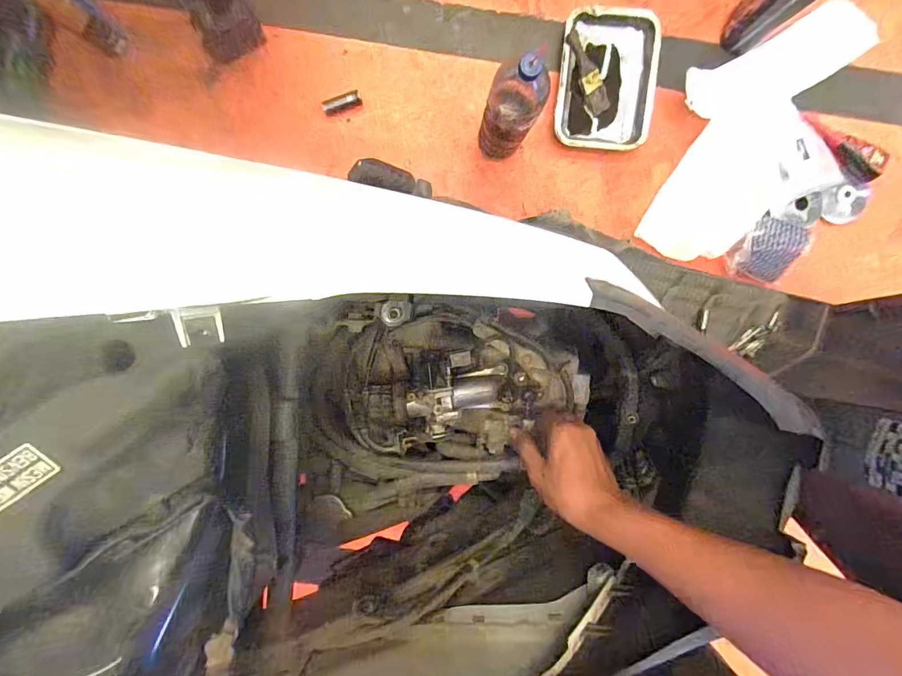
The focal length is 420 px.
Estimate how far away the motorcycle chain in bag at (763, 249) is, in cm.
87.6
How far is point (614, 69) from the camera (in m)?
0.83
